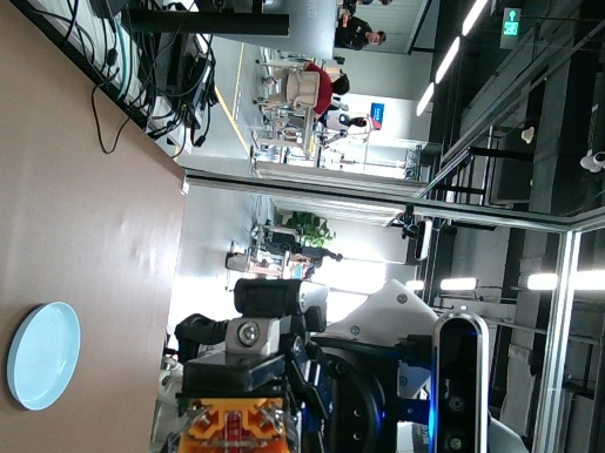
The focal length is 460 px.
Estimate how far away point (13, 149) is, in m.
0.643
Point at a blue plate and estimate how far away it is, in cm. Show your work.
Pixel: (44, 351)
Opposite edges: (25, 408), (60, 303)
Apparent size = sqrt((60 - 25)**2 + (408 - 303)**2) = 111 px
True size ~ 18.1 cm
Depth = focal length * true size / apparent size = 460 * 18.1 / 111 = 75.0 cm
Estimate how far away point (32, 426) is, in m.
0.778
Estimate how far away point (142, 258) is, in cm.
117.3
